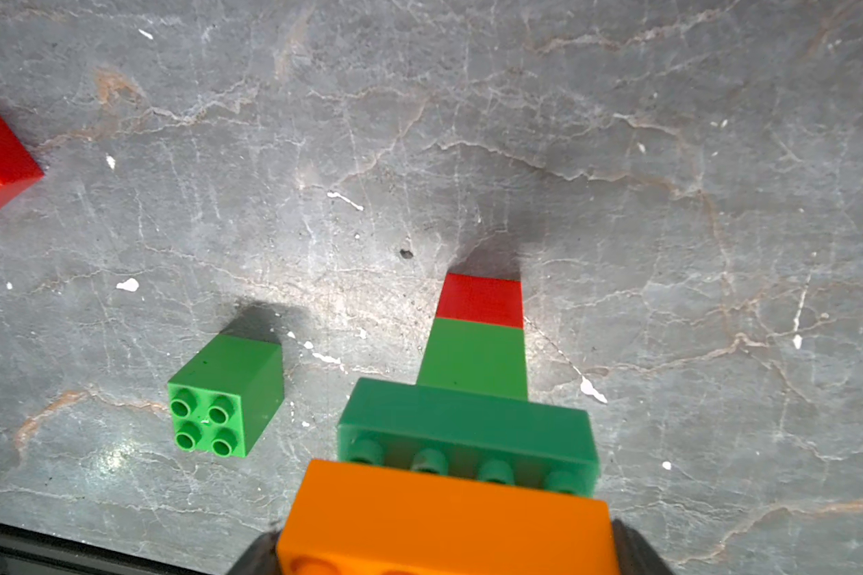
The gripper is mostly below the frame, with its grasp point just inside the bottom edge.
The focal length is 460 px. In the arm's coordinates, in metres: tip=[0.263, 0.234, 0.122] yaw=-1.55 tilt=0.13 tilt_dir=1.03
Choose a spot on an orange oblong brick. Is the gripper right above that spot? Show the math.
Orange oblong brick: at (448, 544)
Spot straight below the gripper: (451, 555)
Offset right in the image ≈ 0.000 m
Offset up in the image ≈ 0.010 m
Image right, in the arm's axes = (cos(yaw), sin(yaw)) = (cos(-1.55), sin(-1.55)) = (0.021, -1.000)
Image up, in the arm's axes = (-sin(yaw), cos(yaw)) = (1.000, 0.021)
Move = offset right × image right + offset up × image up = 0.000 × (0.021, -1.000) + 0.010 × (1.000, 0.021) = (0.010, 0.000) m
Target = tip + move = (0.263, 0.234) + (0.010, 0.000) = (0.273, 0.234) m
Distance to move = √(0.010² + 0.000²) = 0.010 m
Lined up (within 0.02 m)? 0.010 < 0.02, so yes
